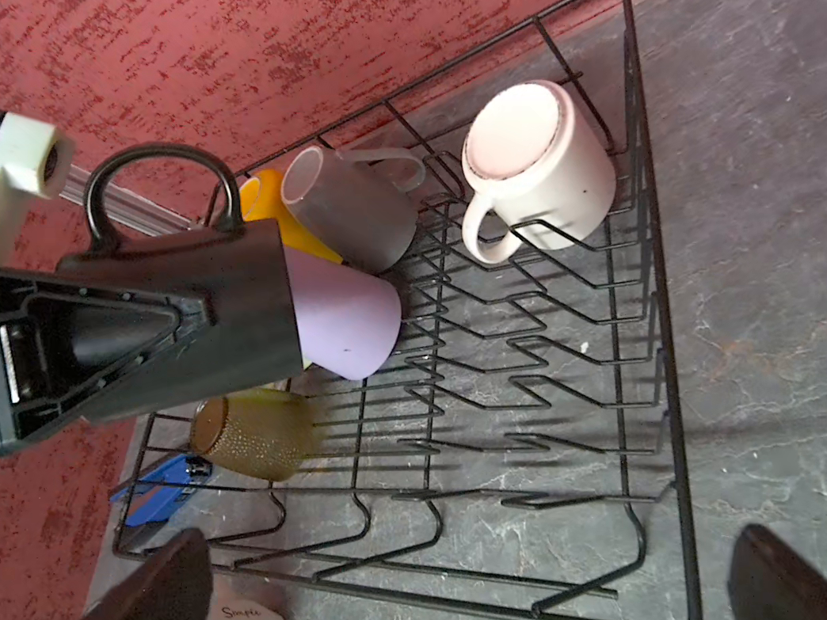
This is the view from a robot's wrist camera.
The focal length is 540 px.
Question: Distance of the grey mug near (x=353, y=207) from the gripper fingertips?
Answer: The grey mug near (x=353, y=207) sits 0.370 meters from the gripper's fingertips.

Question: Distance of the black mug near (x=255, y=298) from the gripper fingertips?
Answer: The black mug near (x=255, y=298) sits 0.186 meters from the gripper's fingertips.

